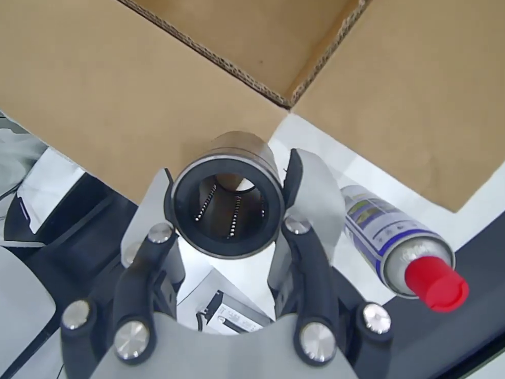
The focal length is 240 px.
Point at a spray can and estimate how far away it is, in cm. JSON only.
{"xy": [375, 230], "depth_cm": 24.1}
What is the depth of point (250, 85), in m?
0.185
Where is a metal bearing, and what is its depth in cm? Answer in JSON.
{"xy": [243, 151], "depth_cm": 10.5}
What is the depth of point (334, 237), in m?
0.093
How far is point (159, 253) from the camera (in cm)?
8.2
